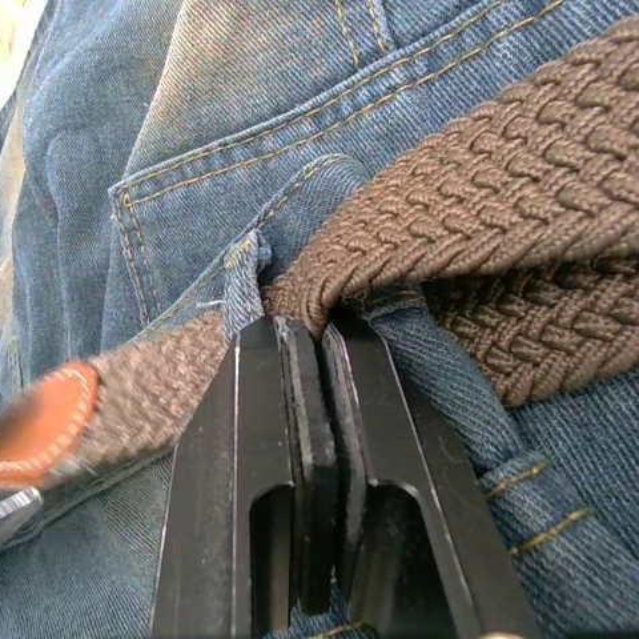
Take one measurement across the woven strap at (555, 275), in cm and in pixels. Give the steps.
Real size ≈ 4.4 cm
Endpoints: (464, 119), (612, 373)
Apparent size = √((612 − 464)² + (373 − 119)²) = 294 px
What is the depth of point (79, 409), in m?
0.12
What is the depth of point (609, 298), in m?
0.07
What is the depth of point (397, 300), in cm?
8.5
